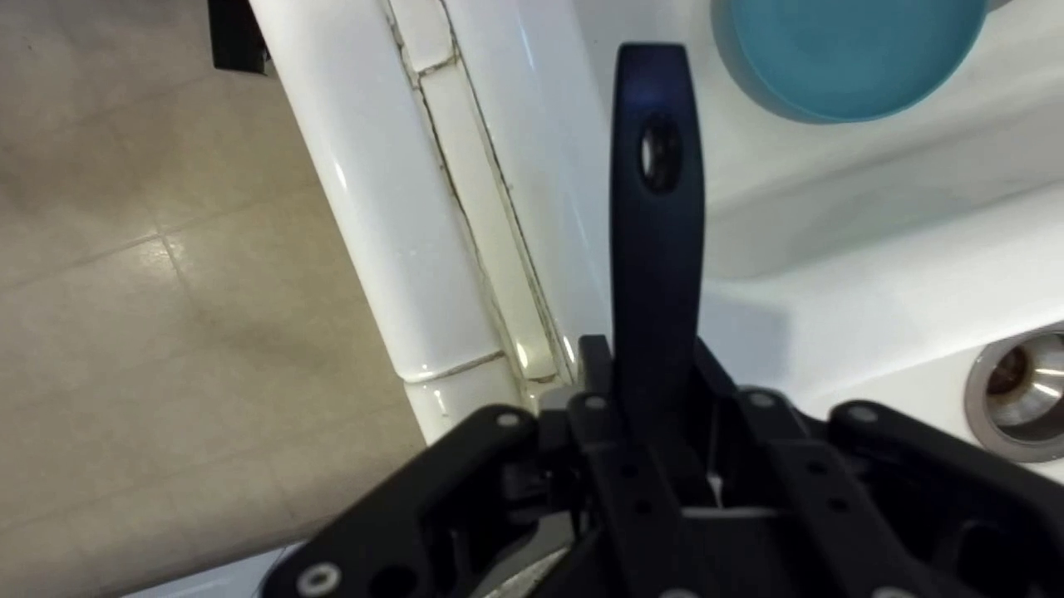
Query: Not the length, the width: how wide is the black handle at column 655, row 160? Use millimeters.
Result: 19 mm
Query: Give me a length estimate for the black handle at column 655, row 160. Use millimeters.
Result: 82 mm
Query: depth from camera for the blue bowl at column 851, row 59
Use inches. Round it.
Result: 14 in
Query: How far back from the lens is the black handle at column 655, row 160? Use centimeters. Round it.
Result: 13 cm
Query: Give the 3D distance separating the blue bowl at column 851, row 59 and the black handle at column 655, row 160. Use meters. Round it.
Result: 0.30 m
